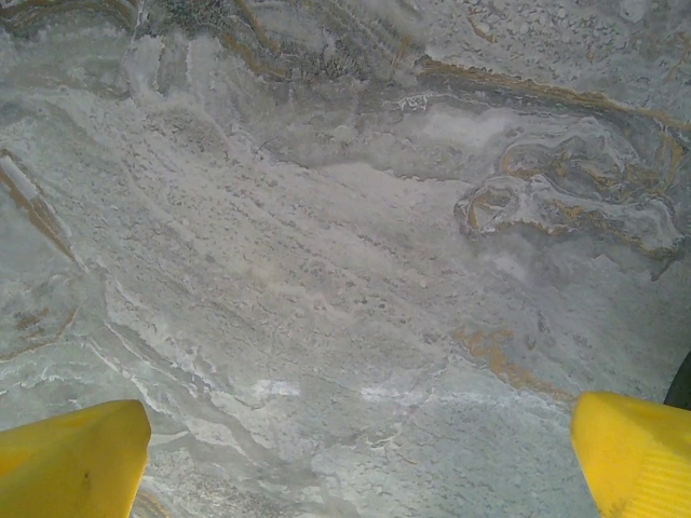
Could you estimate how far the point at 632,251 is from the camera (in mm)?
191

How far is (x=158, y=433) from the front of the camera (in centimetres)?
20.2

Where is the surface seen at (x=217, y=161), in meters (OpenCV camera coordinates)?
(-0.056, -0.041, 0.178)

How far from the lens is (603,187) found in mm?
185

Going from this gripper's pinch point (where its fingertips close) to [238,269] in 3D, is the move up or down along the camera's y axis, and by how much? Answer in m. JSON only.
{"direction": "up", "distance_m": 0.031}

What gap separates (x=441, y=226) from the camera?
186 millimetres

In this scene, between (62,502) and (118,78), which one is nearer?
(62,502)

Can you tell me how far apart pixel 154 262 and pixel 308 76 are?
104 mm

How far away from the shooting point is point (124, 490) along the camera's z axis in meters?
0.09

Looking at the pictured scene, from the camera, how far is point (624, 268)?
192 mm

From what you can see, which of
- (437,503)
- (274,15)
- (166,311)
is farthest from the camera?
(437,503)

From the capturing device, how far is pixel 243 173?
0.589 ft

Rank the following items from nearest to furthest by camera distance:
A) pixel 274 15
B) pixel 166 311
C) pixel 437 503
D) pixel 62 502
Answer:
pixel 62 502, pixel 274 15, pixel 166 311, pixel 437 503

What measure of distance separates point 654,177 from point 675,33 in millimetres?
58

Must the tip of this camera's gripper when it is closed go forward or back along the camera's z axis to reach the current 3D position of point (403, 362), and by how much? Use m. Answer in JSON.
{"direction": "forward", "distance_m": 0.105}

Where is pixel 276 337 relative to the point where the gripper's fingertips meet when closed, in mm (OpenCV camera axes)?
(-35, 1, 101)

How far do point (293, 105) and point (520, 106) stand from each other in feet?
0.31

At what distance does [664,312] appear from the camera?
19.7 cm

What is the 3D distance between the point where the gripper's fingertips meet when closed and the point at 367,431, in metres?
0.12

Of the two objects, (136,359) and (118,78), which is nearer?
(118,78)

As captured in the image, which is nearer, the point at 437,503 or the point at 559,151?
the point at 559,151

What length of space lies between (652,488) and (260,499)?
18.9 cm

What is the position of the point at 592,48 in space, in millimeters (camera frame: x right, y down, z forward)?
(100, -88, 173)

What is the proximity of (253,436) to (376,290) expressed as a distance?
9.3 cm

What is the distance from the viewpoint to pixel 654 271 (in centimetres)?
19.3

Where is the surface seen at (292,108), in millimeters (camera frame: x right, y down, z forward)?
(-24, -63, 175)

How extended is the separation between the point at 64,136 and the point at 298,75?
101mm
